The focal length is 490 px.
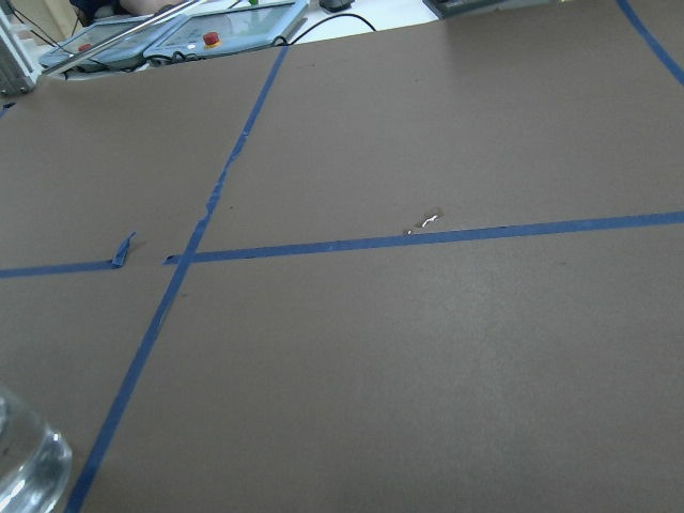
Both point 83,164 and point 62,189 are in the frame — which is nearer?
point 62,189

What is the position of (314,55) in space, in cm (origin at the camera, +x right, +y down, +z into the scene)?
(-3.6, -25.0, 61.9)

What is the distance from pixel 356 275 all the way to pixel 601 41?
1.243 feet

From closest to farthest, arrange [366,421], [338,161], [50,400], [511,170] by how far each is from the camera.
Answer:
[366,421]
[50,400]
[511,170]
[338,161]

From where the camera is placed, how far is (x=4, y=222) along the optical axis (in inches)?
18.55

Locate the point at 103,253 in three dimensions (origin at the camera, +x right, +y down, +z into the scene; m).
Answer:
(-0.196, -0.001, 0.403)

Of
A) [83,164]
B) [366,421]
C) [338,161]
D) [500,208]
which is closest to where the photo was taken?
[366,421]

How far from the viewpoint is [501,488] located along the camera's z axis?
21.8cm

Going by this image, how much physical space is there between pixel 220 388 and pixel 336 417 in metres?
0.073

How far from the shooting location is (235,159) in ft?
1.540

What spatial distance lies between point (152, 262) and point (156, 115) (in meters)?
0.269

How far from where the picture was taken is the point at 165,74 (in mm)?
673

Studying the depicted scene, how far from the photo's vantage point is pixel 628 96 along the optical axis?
417 millimetres

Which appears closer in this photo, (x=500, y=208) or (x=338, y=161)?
(x=500, y=208)

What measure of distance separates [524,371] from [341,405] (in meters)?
0.097

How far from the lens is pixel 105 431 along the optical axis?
28.0cm

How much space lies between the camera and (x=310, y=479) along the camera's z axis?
0.781 feet

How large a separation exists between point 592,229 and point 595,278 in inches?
1.69

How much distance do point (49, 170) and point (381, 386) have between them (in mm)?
457

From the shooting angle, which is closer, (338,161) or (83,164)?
(338,161)

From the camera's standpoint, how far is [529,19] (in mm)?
568

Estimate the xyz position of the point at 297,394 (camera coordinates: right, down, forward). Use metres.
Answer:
(-0.025, 0.077, 0.272)

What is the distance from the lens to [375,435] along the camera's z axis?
0.247 metres
